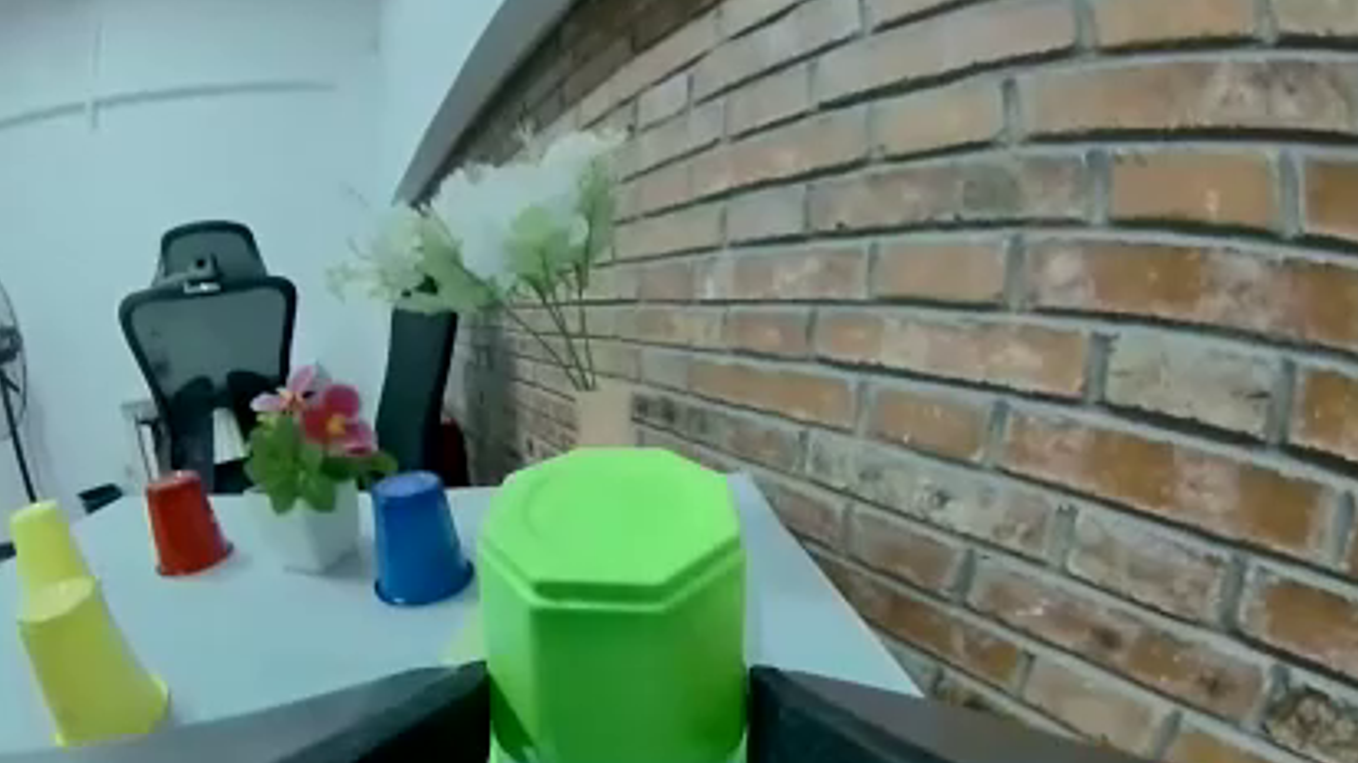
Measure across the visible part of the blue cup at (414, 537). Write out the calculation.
Real span ≈ 5.3 cm
Edge pixels: (377, 539), (456, 536)
Span in the image = √((456 − 377)² + (539 − 536)²) = 79 px
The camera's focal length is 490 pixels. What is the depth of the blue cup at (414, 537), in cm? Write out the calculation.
Distance = focal length × real span / span in the image = 490 × 5.3 / 79 = 32.9 cm
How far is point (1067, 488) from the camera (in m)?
0.272
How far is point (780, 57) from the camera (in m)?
0.410
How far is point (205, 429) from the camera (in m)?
1.228
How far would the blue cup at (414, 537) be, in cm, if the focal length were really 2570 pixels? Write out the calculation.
Distance = focal length × real span / span in the image = 2570 × 5.3 / 79 = 172.4 cm
